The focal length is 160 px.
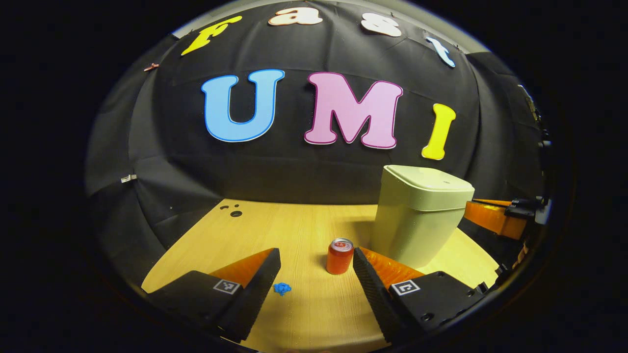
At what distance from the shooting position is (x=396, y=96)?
1.487 ft

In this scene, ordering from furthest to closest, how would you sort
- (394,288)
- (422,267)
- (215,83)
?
1. (215,83)
2. (422,267)
3. (394,288)

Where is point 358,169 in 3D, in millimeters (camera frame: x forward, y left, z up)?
(623, -179, 51)

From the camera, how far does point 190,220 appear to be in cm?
61.9

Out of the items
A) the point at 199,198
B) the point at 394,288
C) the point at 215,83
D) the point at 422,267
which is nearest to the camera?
the point at 394,288

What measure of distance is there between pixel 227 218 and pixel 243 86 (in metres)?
0.594

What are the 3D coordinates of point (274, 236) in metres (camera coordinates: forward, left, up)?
(0.493, 0.138, -0.216)

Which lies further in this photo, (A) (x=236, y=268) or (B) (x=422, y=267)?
(B) (x=422, y=267)

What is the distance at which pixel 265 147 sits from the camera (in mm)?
568

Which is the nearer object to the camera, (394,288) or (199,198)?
(394,288)

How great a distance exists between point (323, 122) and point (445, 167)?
0.604m

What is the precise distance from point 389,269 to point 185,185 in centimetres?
85.3

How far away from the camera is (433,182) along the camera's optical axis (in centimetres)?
23.2

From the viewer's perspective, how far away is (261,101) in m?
0.466

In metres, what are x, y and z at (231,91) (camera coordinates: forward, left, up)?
(0.433, 0.306, 0.376)

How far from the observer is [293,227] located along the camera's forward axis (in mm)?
551

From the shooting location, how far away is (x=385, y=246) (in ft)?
1.073

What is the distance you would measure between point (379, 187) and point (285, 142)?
0.462m

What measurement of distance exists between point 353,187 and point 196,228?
2.252 feet

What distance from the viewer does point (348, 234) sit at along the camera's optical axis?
1.692 ft

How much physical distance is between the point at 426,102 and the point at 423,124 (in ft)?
0.372

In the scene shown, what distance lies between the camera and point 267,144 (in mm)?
561

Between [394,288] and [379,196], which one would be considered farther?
[379,196]
